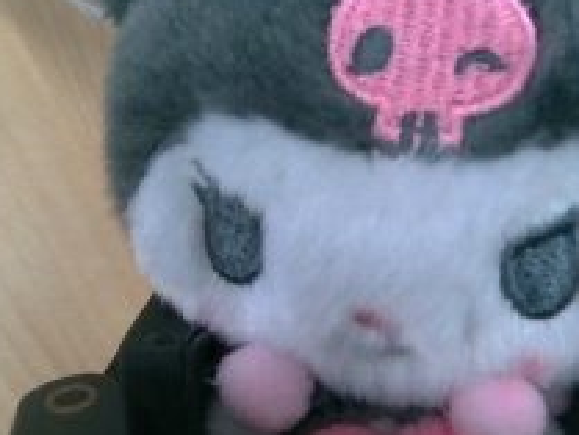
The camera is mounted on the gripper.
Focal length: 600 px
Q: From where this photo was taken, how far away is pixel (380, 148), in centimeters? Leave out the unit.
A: 6.2
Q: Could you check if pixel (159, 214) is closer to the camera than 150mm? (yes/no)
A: Yes
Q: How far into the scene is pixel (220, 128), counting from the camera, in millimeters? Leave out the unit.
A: 66
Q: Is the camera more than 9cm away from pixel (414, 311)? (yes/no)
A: No
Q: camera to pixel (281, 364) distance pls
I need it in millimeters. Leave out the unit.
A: 71
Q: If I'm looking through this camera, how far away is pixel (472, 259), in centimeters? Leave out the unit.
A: 6.2
